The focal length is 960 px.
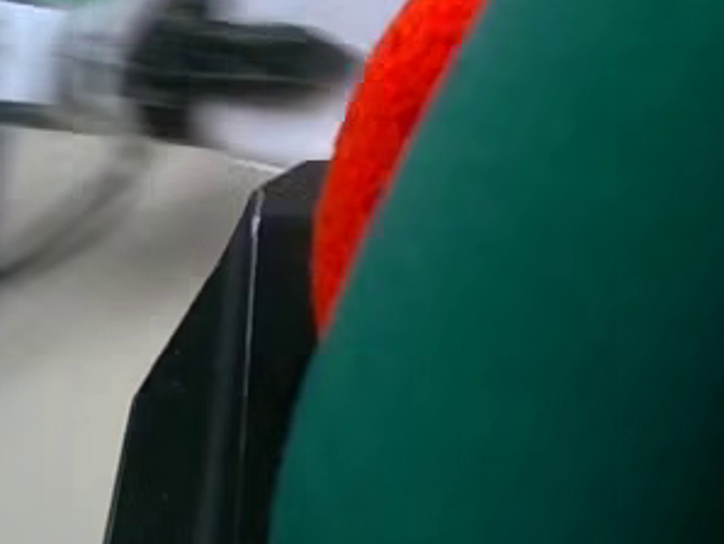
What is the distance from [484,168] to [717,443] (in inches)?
0.71

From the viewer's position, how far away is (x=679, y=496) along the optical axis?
0.167 ft

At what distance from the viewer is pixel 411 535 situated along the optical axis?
55 millimetres

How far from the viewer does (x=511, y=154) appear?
50 millimetres

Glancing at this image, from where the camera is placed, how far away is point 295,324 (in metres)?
0.070

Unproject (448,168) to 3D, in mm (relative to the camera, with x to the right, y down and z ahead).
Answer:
(5, -6, 53)

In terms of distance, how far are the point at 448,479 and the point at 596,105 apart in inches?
0.82

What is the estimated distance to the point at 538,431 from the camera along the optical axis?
50 millimetres

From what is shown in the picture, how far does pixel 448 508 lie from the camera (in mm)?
53

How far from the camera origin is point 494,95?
51mm

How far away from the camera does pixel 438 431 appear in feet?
0.170

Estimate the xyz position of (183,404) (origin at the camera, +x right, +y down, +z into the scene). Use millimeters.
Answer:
(-12, 9, 67)

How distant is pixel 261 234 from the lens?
0.079 meters

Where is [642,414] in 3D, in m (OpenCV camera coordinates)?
(0.014, 0.007, 0.050)
